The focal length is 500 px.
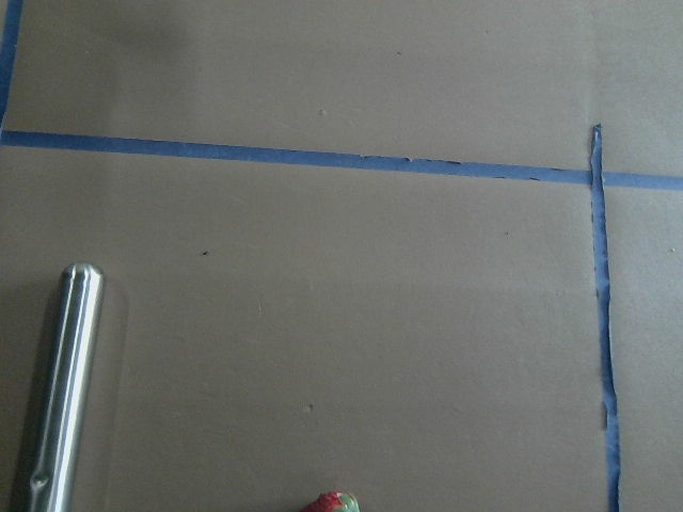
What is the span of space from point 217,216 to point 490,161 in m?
0.171

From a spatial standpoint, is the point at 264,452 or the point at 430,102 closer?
the point at 264,452

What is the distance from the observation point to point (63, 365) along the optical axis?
0.846 feet

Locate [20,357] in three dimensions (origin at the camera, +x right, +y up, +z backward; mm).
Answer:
(-169, -52, -260)

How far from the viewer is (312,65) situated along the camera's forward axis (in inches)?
12.25

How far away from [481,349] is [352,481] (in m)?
0.103

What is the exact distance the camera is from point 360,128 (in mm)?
306

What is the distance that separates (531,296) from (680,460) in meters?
0.128

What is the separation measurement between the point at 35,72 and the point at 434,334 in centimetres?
28.1

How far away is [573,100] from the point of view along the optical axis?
12.83 inches

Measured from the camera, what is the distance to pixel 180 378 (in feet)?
0.880

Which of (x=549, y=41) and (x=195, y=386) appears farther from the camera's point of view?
(x=549, y=41)

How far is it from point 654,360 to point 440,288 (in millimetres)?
138

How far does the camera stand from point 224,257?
283mm

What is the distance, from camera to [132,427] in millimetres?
260

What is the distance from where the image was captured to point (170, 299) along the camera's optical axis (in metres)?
0.275

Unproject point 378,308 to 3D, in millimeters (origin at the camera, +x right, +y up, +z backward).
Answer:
(21, -29, -287)

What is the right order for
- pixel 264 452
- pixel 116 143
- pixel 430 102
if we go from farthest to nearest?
pixel 430 102
pixel 116 143
pixel 264 452

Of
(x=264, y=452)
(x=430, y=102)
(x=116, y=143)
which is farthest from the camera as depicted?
(x=430, y=102)

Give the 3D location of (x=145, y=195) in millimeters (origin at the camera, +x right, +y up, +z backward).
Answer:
(-113, 36, -285)

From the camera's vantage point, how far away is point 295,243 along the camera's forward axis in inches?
11.37

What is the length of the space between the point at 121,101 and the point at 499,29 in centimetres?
24.6
